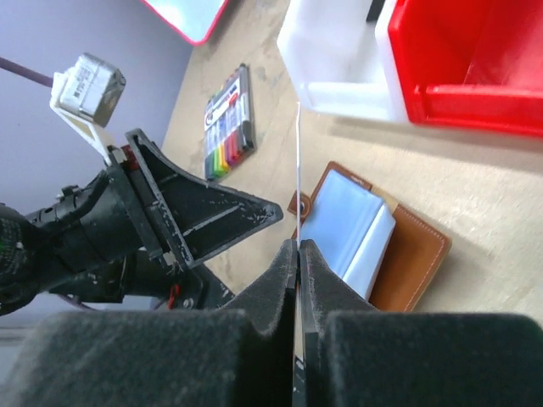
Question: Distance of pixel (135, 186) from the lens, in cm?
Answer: I'd say 26.4 cm.

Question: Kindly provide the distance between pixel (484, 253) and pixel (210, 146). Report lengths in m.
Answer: Straight line: 0.385 m.

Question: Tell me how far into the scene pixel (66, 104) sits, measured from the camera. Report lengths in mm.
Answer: It's roughly 260 mm from the lens.

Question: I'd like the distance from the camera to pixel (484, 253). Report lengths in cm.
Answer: 21.4 cm.

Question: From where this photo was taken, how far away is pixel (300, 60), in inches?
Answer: The camera is 12.3 in from pixel (300, 60).

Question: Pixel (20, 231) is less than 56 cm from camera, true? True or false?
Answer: true

